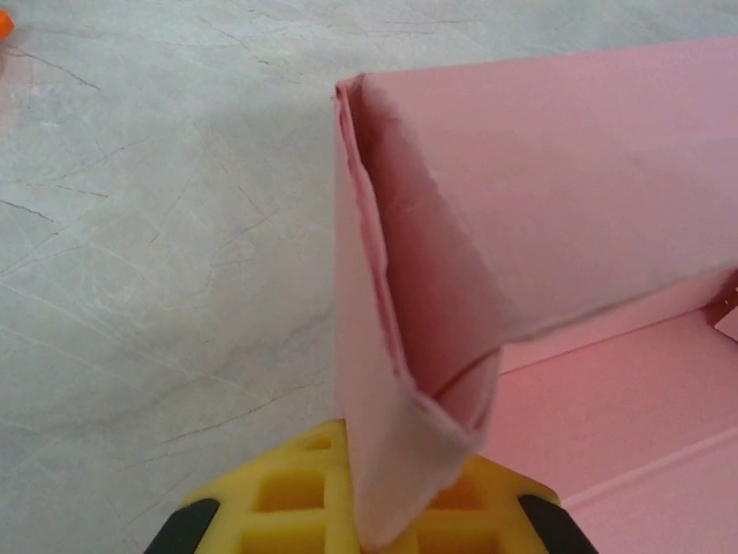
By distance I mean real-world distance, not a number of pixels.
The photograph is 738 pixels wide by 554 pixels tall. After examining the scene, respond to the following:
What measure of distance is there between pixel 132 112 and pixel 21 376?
0.095 m

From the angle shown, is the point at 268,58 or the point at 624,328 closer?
the point at 624,328

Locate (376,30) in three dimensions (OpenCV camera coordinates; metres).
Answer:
(0.006, -0.109, 0.197)

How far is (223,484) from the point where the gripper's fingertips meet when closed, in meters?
0.034

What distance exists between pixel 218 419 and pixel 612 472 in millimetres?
115

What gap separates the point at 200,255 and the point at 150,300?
0.066ft

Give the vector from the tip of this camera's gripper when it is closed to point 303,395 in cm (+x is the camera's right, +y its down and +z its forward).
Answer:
(-1.8, -0.2, 3.8)

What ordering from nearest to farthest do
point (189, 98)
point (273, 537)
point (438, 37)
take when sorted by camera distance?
point (273, 537) < point (189, 98) < point (438, 37)

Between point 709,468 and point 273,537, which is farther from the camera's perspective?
point 709,468

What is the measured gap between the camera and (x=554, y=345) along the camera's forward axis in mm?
141

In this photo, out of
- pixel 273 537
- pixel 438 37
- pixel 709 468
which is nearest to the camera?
pixel 273 537

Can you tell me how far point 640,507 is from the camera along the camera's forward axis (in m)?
0.128

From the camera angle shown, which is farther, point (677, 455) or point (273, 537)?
point (677, 455)

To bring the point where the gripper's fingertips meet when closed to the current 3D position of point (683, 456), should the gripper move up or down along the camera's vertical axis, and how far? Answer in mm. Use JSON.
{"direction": "down", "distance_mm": 19}

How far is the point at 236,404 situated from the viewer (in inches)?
4.99

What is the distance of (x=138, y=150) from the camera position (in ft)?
0.506

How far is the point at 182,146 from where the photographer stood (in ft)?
0.517

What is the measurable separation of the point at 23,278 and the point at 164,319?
4.2cm

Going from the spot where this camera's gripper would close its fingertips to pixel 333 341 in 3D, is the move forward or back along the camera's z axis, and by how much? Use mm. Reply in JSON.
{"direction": "forward", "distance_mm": 46}

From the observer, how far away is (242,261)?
5.68 inches

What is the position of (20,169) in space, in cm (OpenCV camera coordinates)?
(-11.0, -3.5, 14.4)

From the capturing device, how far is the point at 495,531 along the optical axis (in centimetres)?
5.7

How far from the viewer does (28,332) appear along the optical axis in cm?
12.5

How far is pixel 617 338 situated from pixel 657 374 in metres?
0.016

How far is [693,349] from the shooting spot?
0.155m

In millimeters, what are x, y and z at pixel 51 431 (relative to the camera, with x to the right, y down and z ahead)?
(-81, 40, 117)
